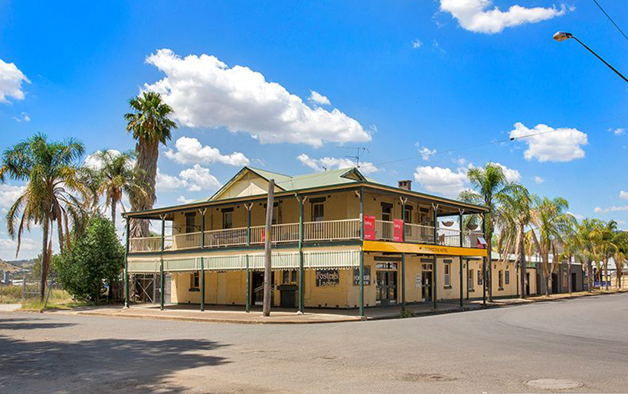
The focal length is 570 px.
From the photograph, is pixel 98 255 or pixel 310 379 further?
pixel 98 255

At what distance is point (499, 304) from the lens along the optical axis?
33781 mm

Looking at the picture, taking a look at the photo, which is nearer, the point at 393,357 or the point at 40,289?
the point at 393,357

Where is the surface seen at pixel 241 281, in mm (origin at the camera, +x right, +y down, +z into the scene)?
(-4076, 4787, 31906)

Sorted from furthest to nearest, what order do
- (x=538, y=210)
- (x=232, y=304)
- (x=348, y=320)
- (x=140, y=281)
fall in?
(x=538, y=210) → (x=140, y=281) → (x=232, y=304) → (x=348, y=320)

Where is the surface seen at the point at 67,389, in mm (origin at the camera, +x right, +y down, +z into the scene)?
(-3731, 2925, 8586)

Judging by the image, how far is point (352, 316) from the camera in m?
23.1

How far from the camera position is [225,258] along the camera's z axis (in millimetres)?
28156

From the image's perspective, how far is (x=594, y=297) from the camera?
4328cm

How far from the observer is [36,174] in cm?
3169

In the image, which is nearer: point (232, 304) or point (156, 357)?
point (156, 357)

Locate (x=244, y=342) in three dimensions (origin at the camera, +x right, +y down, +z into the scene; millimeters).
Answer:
(-1793, 3764, 14656)

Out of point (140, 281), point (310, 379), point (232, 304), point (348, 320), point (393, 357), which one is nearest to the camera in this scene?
point (310, 379)

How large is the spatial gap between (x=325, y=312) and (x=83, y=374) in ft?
52.9

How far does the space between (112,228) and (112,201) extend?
273 centimetres

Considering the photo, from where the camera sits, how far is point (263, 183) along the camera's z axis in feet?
105

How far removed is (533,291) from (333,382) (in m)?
44.1

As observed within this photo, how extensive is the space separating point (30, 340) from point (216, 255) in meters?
13.7

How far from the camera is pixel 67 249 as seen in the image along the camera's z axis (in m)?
35.5

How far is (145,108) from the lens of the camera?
4109cm

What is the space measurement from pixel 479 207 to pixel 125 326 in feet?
62.5

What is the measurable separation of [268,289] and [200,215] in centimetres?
1221

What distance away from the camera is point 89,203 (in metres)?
34.1
